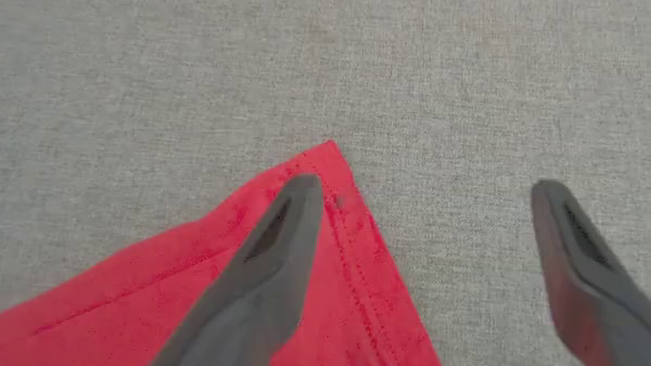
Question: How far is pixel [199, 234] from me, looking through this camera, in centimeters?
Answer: Estimated at 20.9 centimeters.

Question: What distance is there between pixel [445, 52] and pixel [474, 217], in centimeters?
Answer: ~7.5 centimeters

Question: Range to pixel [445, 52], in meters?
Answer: I'd say 0.223 meters.

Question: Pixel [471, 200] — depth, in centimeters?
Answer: Looks like 19.6 centimeters.

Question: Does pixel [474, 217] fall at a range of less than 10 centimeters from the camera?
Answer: No

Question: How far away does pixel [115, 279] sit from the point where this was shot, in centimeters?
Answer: Roughly 20.8 centimeters.

